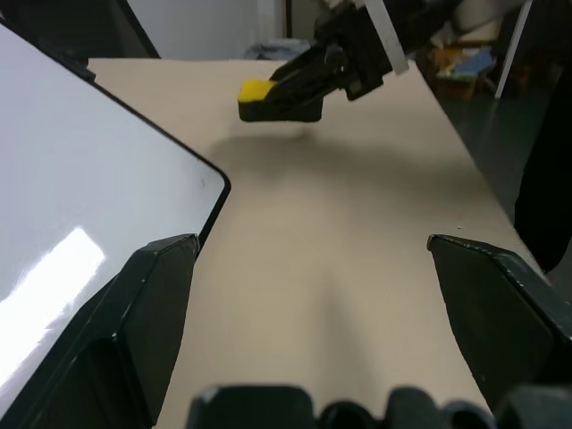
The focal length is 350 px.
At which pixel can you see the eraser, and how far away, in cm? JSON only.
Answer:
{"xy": [257, 89], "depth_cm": 27.3}

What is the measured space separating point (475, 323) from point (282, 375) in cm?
8.9

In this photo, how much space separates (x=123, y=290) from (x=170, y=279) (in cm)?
1.5

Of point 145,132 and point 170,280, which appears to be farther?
point 145,132

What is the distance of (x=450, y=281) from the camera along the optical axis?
92mm

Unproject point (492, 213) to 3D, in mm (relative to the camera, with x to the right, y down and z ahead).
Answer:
(141, -2, 239)

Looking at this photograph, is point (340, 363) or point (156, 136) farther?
point (156, 136)

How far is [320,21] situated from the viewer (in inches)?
9.04

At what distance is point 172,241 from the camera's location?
0.09 m

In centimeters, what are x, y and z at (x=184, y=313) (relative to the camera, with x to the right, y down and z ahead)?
(-2.6, 2.5, 9.2)

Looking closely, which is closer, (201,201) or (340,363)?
(340,363)

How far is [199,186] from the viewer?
0.704 ft

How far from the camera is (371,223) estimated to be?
229 millimetres

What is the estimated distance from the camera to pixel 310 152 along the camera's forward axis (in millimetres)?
306

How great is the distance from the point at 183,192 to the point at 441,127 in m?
0.27

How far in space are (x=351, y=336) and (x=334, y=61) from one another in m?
0.17

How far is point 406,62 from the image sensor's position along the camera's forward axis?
0.23m

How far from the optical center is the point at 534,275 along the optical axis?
0.07 metres
